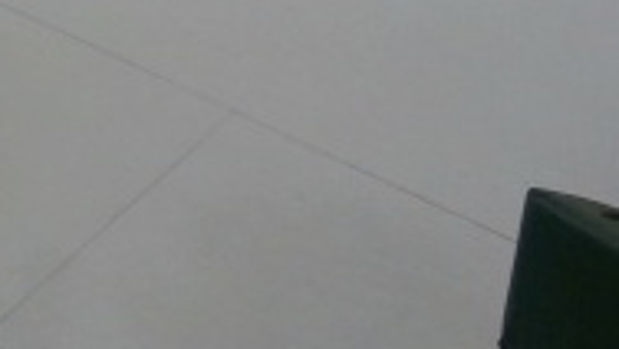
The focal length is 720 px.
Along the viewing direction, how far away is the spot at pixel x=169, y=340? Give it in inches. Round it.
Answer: In camera coordinates, the spot at pixel x=169, y=340 has a depth of 6 in.
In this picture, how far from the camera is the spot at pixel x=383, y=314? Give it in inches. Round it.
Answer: From the viewpoint of this photo, the spot at pixel x=383, y=314 is 6 in away.
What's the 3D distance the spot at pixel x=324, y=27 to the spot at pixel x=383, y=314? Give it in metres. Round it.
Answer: Taking depth into account, the spot at pixel x=324, y=27 and the spot at pixel x=383, y=314 are 0.11 m apart.
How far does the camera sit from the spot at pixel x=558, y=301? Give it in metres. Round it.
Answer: Looking through the camera, the spot at pixel x=558, y=301 is about 0.09 m away.
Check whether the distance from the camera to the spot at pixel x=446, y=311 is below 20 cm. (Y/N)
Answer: Y
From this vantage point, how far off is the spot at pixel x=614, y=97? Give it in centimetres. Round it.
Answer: From where the picture was taken, the spot at pixel x=614, y=97 is about 22 cm away.
